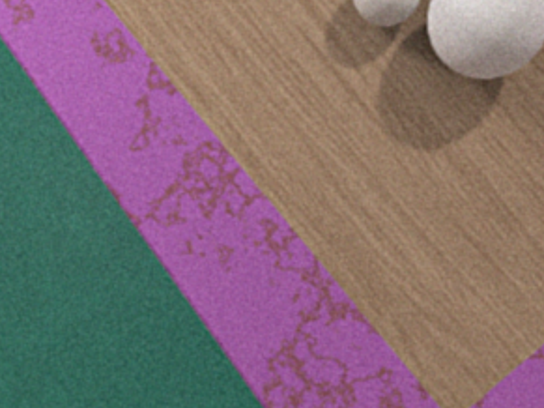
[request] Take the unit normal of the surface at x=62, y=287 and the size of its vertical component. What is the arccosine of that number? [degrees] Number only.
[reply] 0
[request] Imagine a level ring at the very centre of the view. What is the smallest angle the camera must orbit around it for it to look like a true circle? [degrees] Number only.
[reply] 8
